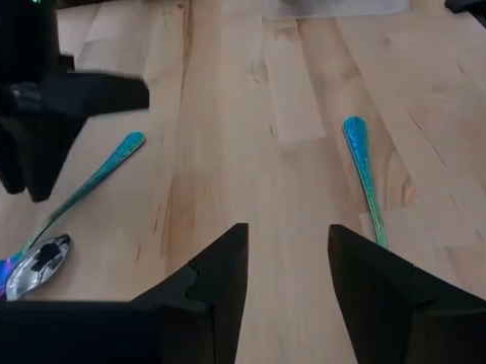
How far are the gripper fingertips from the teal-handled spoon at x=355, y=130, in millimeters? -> Something like 196 mm.
